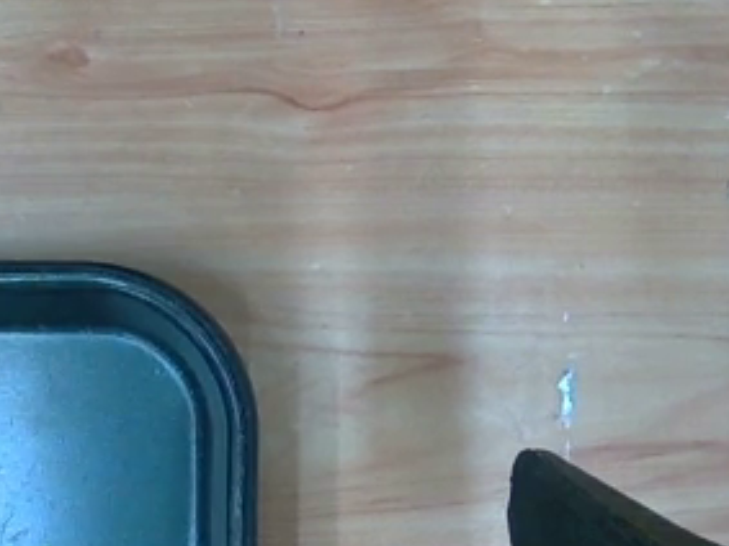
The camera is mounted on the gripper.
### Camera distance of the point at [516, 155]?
~24.3 cm

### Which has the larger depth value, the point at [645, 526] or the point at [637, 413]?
the point at [637, 413]

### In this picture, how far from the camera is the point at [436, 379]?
~24.1 cm

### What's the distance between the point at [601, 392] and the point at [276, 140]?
~9.7 cm

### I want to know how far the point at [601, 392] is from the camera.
~24.3 cm

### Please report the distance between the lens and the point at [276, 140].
~24.0 cm

